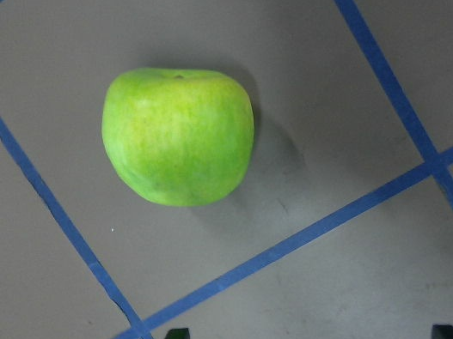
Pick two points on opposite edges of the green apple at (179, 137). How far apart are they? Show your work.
Physical size ~ 7.7 cm
Endpoints: (103, 134), (253, 140)
Size in pixels = sqrt((253 - 103)**2 + (140 - 134)**2) = 150 px
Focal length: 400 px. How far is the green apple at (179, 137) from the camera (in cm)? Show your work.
Distance = focal length * physical size / size in pixels = 400 * 7.7 / 150 = 20.5 cm
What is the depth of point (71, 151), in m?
0.27
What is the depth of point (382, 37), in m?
0.24
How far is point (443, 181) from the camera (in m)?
0.26
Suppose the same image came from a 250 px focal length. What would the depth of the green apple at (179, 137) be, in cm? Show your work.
Distance = focal length * physical size / size in pixels = 250 * 7.7 / 150 = 12.8 cm
